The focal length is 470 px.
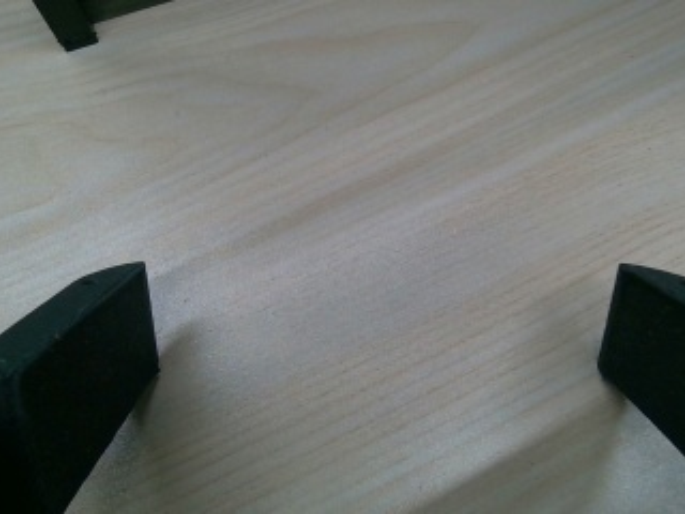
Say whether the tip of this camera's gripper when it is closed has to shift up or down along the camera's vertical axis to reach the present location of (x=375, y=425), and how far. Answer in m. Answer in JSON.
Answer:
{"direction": "down", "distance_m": 0.038}

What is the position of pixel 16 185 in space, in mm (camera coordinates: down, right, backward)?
(-26, -116, -162)

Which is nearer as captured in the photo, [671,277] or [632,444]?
[671,277]

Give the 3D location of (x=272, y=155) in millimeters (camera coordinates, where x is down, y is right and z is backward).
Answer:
(-37, -26, -171)

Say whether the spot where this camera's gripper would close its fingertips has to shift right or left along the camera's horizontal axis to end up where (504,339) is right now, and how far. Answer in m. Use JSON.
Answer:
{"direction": "right", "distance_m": 0.040}

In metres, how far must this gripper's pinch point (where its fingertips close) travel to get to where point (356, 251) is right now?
0.04

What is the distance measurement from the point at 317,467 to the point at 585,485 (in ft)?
0.23

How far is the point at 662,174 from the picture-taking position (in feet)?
0.56

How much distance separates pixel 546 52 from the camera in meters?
0.20

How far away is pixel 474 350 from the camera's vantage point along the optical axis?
0.14 metres

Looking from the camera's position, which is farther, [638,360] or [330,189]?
[330,189]

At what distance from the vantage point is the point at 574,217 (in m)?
0.16

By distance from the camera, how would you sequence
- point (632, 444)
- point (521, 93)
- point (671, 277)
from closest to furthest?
point (671, 277) < point (632, 444) < point (521, 93)

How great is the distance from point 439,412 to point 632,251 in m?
0.09

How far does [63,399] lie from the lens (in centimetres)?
6.9

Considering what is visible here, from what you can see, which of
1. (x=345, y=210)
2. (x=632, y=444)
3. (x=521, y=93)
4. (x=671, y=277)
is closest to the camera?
(x=671, y=277)

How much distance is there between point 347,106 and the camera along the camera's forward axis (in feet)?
0.60

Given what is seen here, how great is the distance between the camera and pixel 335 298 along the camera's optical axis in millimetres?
144

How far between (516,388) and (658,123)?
12.7 cm

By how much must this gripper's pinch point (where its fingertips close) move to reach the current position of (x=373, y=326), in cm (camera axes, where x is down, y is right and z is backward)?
(1.3, 0.2, -2.6)

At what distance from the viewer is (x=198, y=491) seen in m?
0.12

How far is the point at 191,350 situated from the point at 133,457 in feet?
0.13

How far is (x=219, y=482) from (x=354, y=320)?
0.188 feet

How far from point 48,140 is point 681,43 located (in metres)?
0.27

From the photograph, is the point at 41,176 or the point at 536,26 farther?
the point at 536,26

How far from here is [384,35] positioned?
0.20 metres

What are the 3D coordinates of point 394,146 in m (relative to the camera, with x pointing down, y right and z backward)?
(-0.041, 0.019, -0.174)
